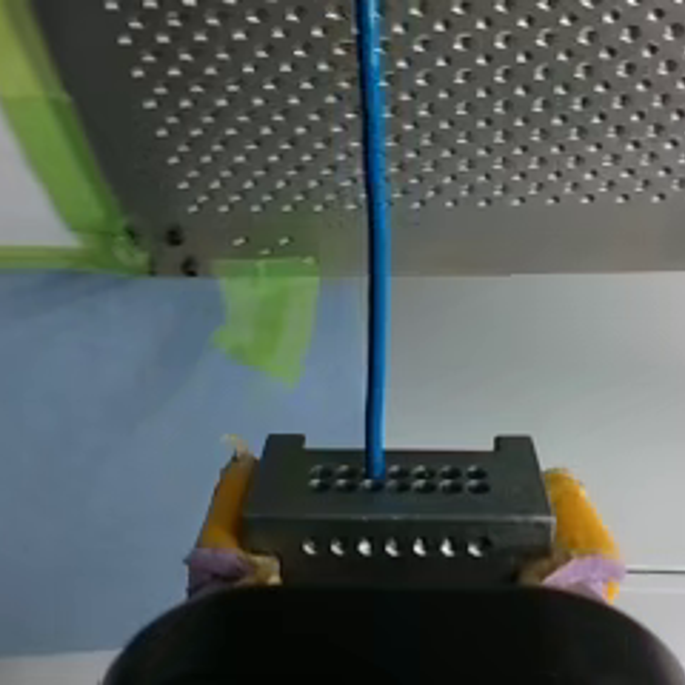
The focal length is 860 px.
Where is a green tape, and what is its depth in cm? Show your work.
Location: (269, 286)
Edge pixels: (266, 261), (266, 372)
Size in the image = 372 - 261 = 111 px
True size ≈ 7.6 cm
Depth = focal length · true size / size in the image = 860 · 7.6 / 111 = 58.9 cm
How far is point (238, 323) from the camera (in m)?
0.610
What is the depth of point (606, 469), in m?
0.968
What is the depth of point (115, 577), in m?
0.884
